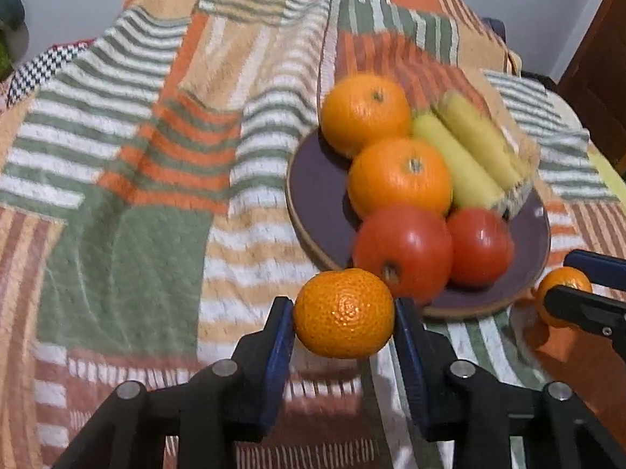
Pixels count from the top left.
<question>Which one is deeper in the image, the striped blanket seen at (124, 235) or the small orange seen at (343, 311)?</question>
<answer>the striped blanket</answer>
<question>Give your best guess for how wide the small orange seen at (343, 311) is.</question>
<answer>0.03 m</answer>
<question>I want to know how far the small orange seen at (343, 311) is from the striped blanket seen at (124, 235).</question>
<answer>0.15 m</answer>
